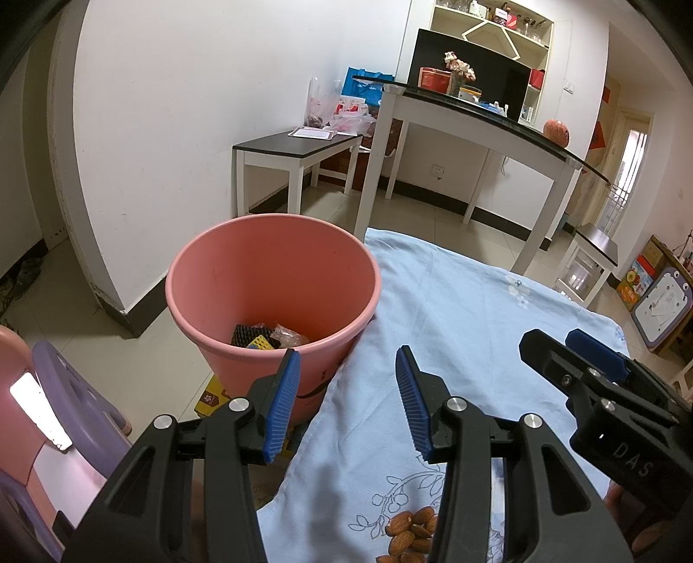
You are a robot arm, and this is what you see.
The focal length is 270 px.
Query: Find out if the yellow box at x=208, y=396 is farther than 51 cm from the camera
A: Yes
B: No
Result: B: No
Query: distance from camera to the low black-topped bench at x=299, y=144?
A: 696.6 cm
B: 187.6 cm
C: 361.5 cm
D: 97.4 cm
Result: D: 97.4 cm
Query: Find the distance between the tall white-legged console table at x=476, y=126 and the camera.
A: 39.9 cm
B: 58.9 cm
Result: B: 58.9 cm
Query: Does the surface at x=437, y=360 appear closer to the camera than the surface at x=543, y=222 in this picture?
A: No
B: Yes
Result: B: Yes
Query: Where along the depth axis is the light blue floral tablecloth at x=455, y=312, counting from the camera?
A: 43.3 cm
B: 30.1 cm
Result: B: 30.1 cm
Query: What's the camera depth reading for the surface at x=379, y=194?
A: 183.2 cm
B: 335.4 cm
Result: A: 183.2 cm
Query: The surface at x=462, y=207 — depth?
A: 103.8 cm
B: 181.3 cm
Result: B: 181.3 cm
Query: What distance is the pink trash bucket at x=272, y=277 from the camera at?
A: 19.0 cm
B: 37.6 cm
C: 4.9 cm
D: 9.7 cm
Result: B: 37.6 cm
